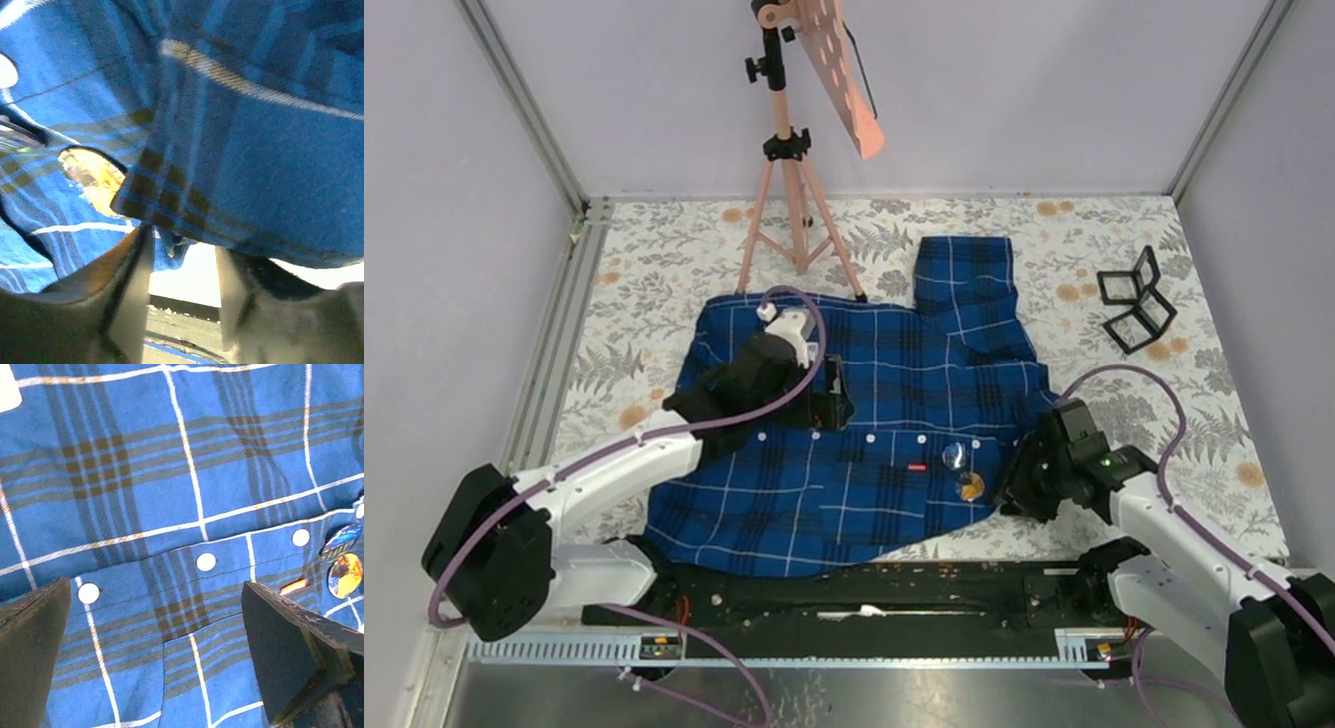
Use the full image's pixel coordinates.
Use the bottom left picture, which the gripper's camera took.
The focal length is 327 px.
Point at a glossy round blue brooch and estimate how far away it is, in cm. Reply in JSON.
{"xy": [341, 540], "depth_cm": 27.8}
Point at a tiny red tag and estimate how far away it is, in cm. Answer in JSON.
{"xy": [294, 586], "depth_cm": 25.8}
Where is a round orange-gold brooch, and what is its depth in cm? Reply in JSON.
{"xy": [345, 575], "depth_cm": 30.5}
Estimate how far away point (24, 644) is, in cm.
10.2
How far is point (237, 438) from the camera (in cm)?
23.6
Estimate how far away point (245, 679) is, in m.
0.24
